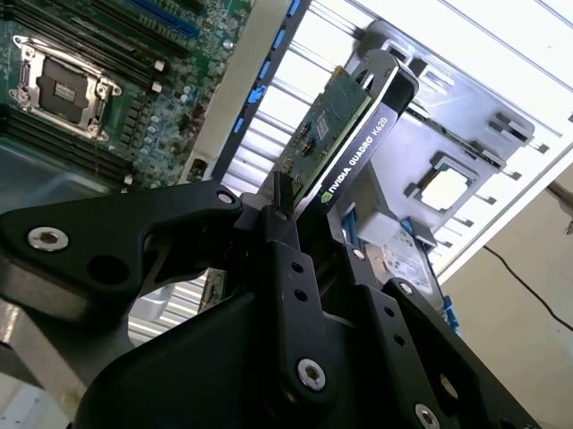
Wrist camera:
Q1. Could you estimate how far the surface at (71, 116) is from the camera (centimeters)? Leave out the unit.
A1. 37.0

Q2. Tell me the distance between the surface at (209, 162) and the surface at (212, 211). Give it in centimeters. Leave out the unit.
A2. 14.4

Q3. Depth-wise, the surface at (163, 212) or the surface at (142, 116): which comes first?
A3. surface at (163, 212)

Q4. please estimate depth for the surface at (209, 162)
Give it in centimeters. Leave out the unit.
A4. 23.5

